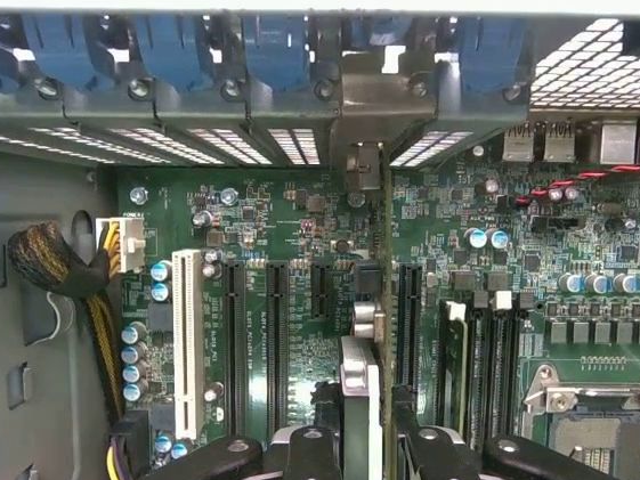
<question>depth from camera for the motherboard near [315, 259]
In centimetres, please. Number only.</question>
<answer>21.1</answer>
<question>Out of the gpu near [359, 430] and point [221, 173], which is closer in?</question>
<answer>gpu near [359, 430]</answer>
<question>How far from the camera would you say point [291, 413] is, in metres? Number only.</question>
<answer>0.215</answer>
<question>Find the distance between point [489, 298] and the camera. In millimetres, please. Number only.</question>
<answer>201</answer>
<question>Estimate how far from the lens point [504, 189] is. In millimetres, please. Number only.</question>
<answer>206</answer>
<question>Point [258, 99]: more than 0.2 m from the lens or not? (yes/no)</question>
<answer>no</answer>
